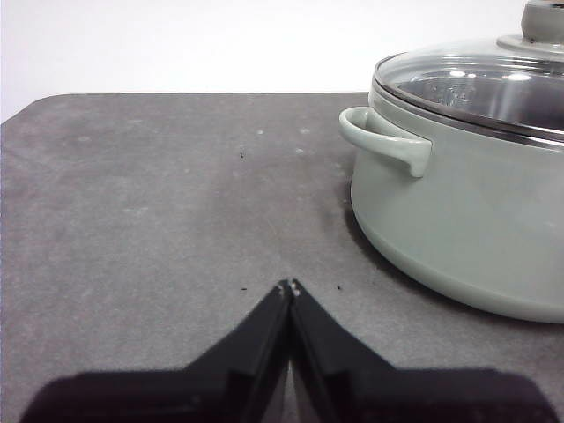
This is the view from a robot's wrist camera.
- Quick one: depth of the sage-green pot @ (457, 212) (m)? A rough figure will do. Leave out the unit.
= 0.25
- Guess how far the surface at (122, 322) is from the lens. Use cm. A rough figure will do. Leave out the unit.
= 28
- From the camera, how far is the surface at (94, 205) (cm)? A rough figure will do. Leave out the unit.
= 40
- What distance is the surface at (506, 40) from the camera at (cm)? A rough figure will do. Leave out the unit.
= 29
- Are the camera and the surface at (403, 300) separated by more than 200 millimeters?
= yes
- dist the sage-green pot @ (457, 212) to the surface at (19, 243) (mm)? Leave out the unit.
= 350
